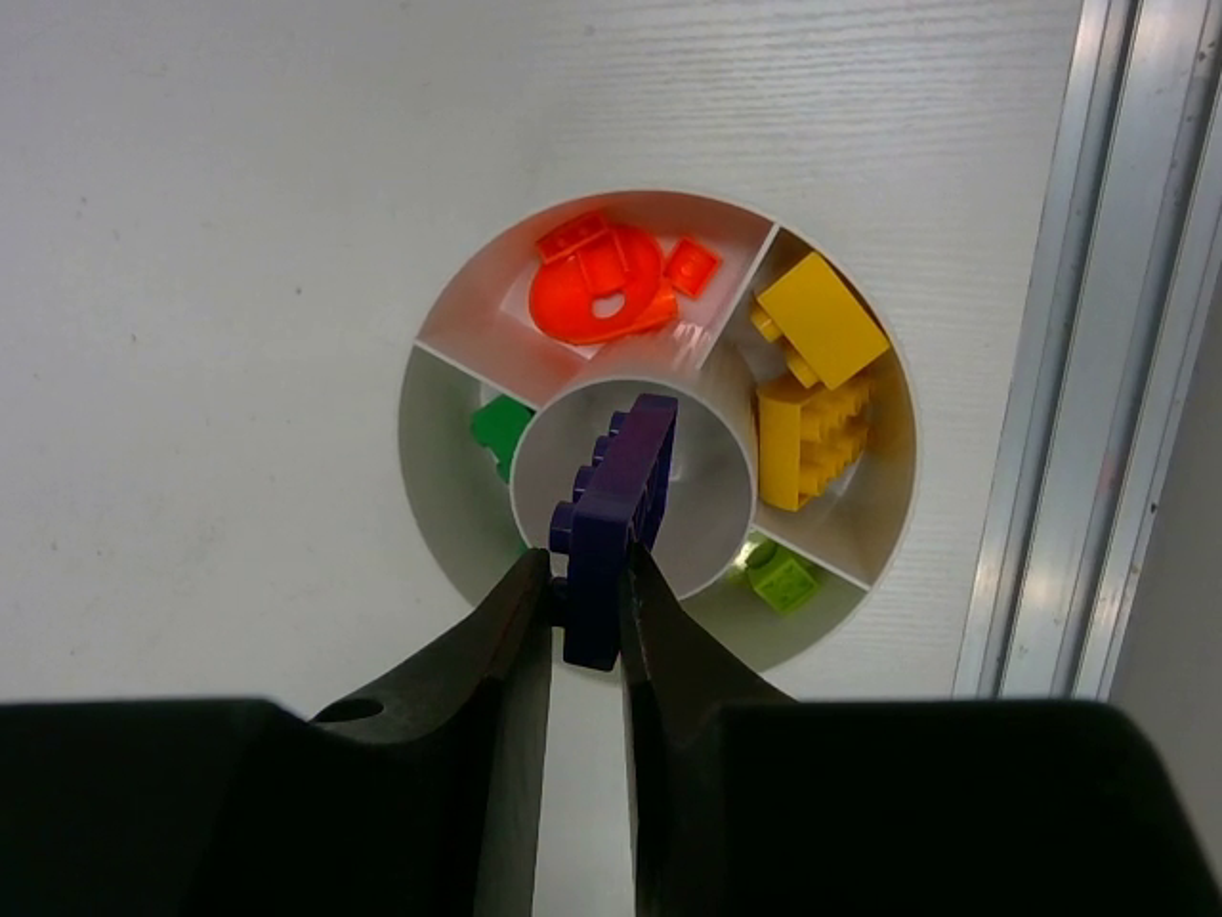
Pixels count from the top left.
1. Which side of the yellow brick at (808, 306), left or right from the camera's view, is farther from the purple lego at (617, 507) for a hand to reach in?
right
2. Say someone nudges the yellow brick at (808, 306) straight toward the middle of the picture. Would it slide right or left?
left
3. Leaving out the nearer of the purple lego at (617, 507) and the lime green lego at (783, 581) to the camera, is the lime green lego at (783, 581) the one left?
yes
4. With image rows numbered from the top starting at zero, is the row number of the purple lego at (617, 507) smaller than that of the yellow brick at (808, 306)?
no
5. With one ping from a sonar on the camera, would it pick up the echo off the purple lego at (617, 507) before the one off the lime green lego at (783, 581)?
yes
